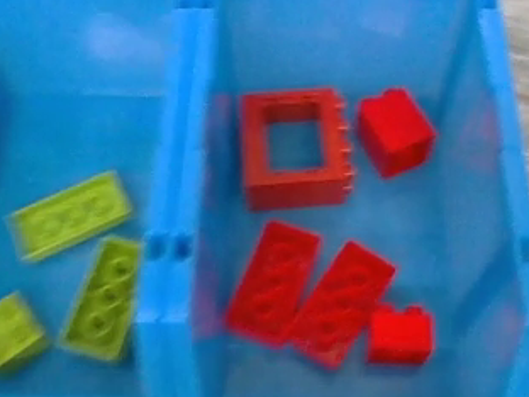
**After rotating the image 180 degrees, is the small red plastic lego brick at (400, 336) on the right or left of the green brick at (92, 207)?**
Left

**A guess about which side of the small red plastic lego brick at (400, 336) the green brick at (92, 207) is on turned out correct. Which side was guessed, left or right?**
Left

